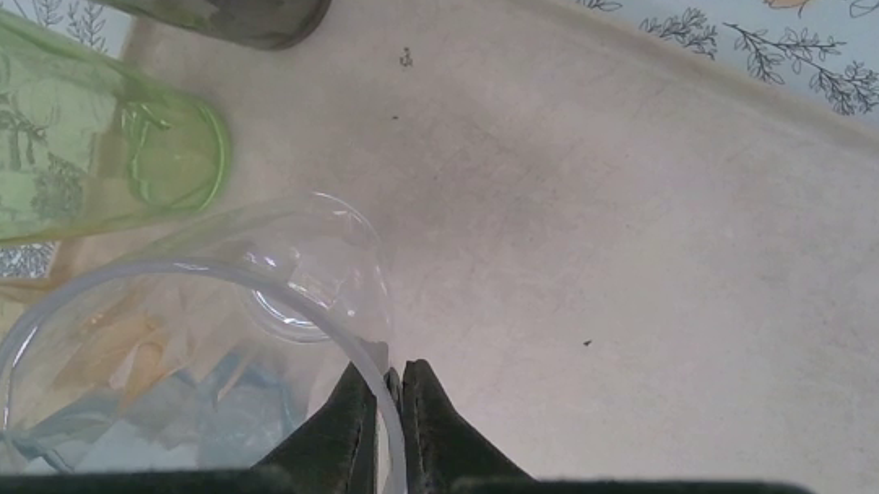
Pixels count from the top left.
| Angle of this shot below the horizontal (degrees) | 76 |
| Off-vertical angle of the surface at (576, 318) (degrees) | 89 |
